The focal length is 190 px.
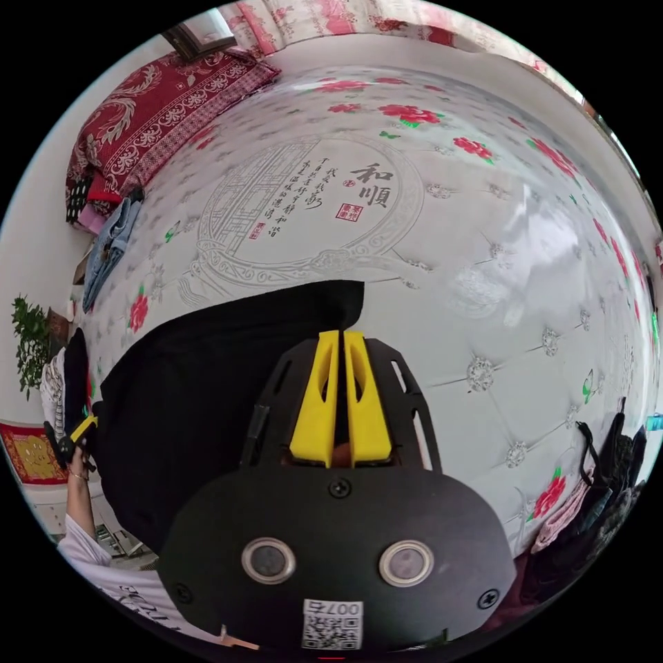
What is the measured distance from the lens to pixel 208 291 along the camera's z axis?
26.8 cm

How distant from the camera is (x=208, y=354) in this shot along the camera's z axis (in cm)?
23.4

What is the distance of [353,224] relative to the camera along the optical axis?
0.241m

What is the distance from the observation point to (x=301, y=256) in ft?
0.809

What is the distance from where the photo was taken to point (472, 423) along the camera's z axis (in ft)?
0.585

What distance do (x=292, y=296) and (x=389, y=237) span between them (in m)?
0.148

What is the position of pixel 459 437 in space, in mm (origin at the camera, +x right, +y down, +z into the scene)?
(146, 115, 179)

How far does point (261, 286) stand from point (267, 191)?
0.654 feet

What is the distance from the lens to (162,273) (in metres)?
0.306

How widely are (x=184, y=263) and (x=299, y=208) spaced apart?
242 mm

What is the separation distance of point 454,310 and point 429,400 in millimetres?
108

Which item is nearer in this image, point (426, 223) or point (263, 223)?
point (426, 223)

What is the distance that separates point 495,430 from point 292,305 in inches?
11.53

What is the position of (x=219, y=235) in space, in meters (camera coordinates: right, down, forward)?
(-0.204, -0.183, 0.286)

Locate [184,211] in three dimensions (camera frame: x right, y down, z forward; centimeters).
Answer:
(-36.7, -31.0, 33.3)

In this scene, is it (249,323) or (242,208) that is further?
(242,208)

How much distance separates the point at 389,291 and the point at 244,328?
18.2 centimetres

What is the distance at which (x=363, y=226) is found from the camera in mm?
238

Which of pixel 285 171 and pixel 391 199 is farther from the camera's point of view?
pixel 285 171

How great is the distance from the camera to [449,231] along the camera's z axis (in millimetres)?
216

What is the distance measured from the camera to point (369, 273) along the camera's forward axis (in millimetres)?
227
